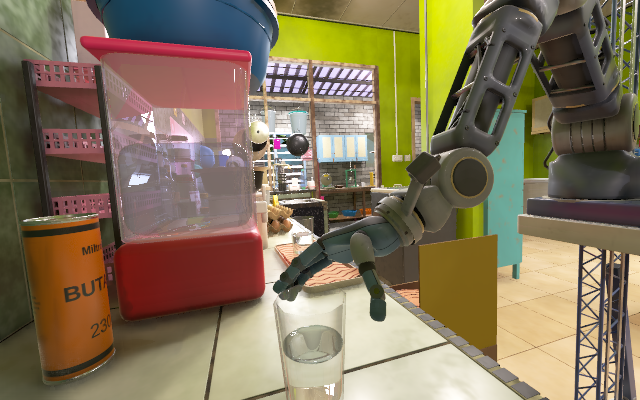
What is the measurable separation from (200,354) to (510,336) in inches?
75.10

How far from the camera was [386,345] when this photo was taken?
332 millimetres

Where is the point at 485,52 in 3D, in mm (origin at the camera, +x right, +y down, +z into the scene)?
(198, -176, 305)

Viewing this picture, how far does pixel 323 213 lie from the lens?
267.8 cm

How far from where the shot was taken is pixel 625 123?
47.4cm

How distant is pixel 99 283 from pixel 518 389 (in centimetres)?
48.6

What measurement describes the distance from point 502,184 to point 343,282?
2.324 meters

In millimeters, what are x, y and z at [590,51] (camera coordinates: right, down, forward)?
(414, -227, 391)

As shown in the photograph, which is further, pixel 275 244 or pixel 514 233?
pixel 514 233

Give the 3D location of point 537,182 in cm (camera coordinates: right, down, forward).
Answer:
(319.4, -25.7, 375.1)

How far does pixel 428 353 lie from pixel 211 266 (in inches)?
13.82

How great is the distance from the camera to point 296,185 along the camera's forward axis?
10.364ft

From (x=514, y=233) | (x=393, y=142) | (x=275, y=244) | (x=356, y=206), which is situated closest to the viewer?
(x=275, y=244)

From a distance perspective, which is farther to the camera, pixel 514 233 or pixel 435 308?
pixel 514 233

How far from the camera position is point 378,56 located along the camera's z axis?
3439 mm

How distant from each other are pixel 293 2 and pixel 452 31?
173.2 cm

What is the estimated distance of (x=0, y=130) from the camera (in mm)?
409

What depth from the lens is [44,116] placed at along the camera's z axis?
0.505m

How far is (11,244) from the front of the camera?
1.357 ft

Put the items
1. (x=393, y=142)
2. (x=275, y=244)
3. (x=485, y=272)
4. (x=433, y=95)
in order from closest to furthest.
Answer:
(x=485, y=272) < (x=275, y=244) < (x=433, y=95) < (x=393, y=142)

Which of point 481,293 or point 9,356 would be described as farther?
point 481,293

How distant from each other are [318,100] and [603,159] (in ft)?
9.898

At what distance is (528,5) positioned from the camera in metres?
0.303
